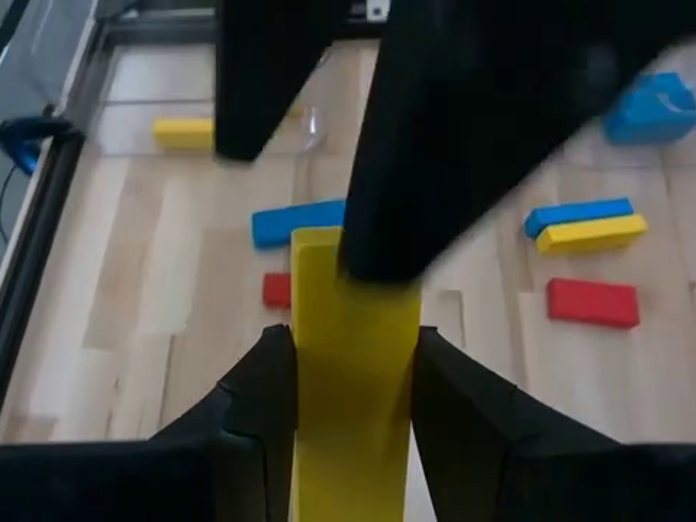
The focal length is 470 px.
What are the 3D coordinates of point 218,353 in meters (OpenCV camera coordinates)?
(-0.104, 0.073, 0.365)

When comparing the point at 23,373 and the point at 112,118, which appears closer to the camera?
the point at 23,373

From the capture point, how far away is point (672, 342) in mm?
368

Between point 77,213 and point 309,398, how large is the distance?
41.0 cm

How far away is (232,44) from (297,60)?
1.9 centimetres

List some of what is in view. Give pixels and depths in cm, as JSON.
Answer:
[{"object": "yellow block", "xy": [344, 369], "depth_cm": 9.4}]

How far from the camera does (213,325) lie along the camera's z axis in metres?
0.37

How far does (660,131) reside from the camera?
428mm

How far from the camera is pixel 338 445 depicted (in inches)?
3.87

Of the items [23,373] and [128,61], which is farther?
[128,61]

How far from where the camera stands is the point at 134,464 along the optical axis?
3.4cm

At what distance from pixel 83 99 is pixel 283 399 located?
494mm

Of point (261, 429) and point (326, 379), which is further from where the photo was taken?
point (326, 379)

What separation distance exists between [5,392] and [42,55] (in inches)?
11.30

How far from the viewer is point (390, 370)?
0.10 m

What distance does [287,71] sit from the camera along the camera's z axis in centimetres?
13.1

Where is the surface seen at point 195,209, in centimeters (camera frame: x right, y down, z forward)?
(-14.0, -4.7, 41.8)

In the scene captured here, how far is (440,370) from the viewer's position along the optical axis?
0.271ft
